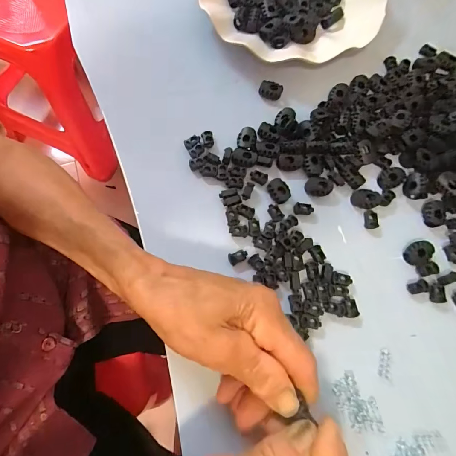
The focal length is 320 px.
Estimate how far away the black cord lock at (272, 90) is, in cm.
30.2
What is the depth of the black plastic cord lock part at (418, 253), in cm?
25.8
